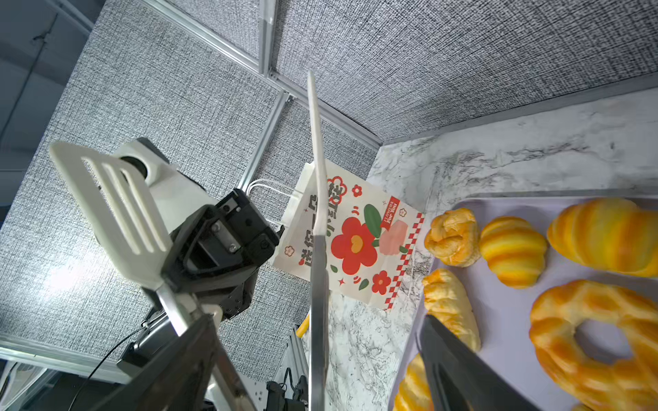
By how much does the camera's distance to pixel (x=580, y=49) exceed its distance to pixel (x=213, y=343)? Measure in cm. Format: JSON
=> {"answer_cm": 19.4}
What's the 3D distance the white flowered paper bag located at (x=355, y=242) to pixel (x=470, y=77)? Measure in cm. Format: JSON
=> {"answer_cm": 34.7}
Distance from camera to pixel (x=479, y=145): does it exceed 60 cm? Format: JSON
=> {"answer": false}
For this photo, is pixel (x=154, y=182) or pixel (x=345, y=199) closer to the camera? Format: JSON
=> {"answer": "pixel (x=154, y=182)"}
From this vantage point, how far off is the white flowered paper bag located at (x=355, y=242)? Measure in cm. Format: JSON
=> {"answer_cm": 45.7}
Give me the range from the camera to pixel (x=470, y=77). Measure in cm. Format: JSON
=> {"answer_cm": 40.9}
